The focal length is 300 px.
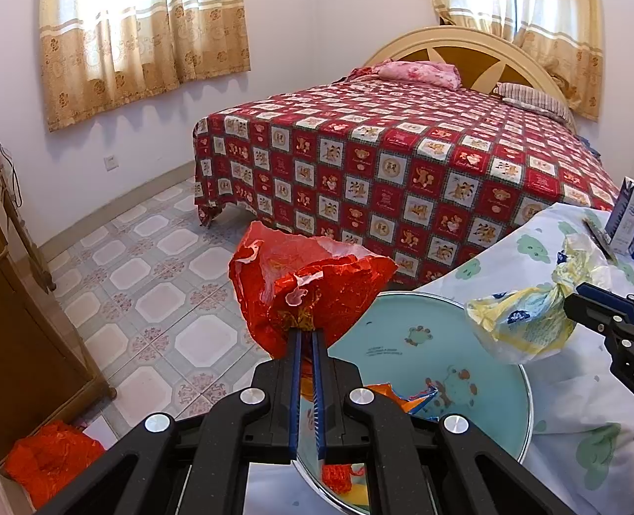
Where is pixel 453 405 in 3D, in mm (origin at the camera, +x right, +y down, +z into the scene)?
(169, 180, 316)

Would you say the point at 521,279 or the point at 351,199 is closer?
the point at 521,279

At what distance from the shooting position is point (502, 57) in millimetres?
1693

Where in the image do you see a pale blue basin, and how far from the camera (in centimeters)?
[403, 328], 32.2 centimeters

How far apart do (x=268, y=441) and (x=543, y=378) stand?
0.906 feet

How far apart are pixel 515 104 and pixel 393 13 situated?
1365 mm

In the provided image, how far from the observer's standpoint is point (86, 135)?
1295 millimetres

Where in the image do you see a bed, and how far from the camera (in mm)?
(403, 160), 742 mm

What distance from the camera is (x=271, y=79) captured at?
7.631 ft

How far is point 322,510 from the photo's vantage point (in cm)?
29.4

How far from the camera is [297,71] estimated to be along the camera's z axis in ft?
8.212

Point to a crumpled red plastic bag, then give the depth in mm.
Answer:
[304,279], 113 mm

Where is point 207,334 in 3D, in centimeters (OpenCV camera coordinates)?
(-38.1, 26.8, 99.1)

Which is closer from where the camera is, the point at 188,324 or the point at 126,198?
the point at 188,324

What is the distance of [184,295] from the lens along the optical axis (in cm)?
113.8

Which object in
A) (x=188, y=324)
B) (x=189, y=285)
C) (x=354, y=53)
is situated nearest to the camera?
(x=188, y=324)

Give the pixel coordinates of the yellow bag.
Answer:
[522,323]

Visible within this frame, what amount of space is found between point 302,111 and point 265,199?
36.7 centimetres

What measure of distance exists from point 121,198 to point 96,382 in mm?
1390

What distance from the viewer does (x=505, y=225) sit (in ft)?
2.121

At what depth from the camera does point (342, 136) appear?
0.812m
